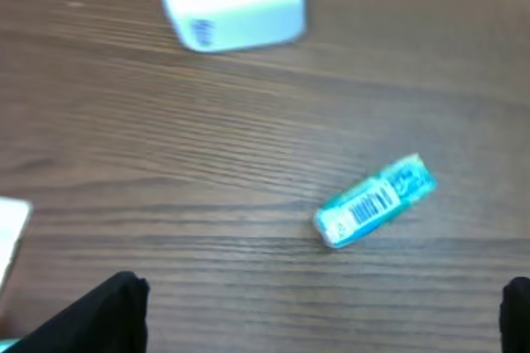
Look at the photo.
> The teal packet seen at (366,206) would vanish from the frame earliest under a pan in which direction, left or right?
left
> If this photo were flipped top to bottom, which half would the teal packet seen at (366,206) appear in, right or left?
right
